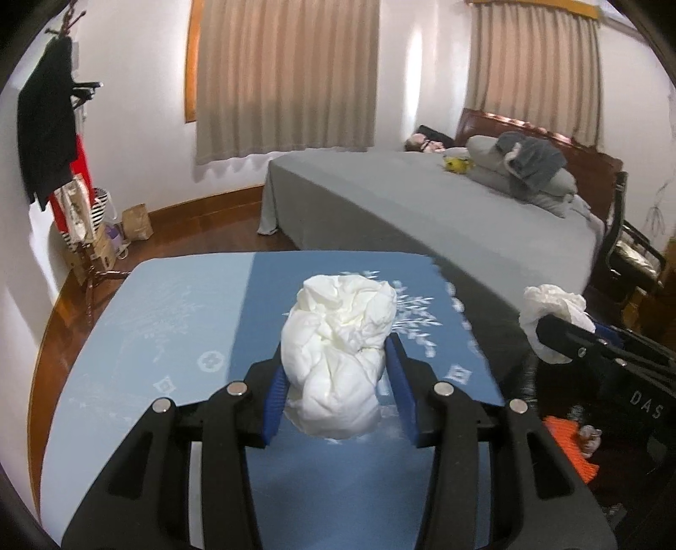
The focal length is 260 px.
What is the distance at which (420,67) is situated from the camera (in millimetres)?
2172

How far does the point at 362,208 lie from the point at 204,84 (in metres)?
1.595

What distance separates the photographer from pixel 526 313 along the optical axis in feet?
0.430

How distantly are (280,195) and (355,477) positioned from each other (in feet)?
5.079

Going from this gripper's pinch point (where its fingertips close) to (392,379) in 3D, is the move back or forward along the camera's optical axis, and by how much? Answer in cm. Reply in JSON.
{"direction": "back", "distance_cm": 3.8}

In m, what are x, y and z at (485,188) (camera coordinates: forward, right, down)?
(1.315, 0.866, -0.534)

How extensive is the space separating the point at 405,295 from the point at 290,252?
0.217m

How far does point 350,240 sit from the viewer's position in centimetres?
99.8

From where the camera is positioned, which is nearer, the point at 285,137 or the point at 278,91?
the point at 278,91

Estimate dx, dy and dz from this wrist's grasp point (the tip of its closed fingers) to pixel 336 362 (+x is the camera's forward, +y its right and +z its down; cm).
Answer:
(-4.3, -0.1, -0.5)

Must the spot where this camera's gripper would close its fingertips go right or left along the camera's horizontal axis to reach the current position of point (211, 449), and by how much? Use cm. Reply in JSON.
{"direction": "left", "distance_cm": 3.2}

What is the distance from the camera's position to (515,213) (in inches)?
38.39

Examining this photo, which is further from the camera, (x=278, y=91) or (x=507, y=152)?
(x=278, y=91)

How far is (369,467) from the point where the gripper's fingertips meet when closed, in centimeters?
14.9

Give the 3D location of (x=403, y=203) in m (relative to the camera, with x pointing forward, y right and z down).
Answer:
(0.874, 0.221, -0.262)

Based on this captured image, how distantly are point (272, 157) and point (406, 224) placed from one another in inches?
64.82

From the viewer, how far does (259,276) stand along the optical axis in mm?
408

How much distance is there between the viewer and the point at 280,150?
192.0cm

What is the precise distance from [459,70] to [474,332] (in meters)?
3.058

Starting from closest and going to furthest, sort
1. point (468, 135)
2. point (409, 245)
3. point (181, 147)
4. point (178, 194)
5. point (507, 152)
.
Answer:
point (409, 245) < point (507, 152) < point (181, 147) < point (178, 194) < point (468, 135)

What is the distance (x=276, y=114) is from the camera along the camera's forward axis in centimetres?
171.7

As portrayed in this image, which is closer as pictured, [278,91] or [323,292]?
[323,292]

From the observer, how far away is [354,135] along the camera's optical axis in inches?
86.66

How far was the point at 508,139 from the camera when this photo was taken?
114.2 cm

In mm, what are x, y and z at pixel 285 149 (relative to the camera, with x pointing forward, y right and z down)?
(1942, -456, -1062)

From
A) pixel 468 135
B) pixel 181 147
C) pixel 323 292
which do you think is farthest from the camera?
pixel 468 135

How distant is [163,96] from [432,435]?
2.202 metres
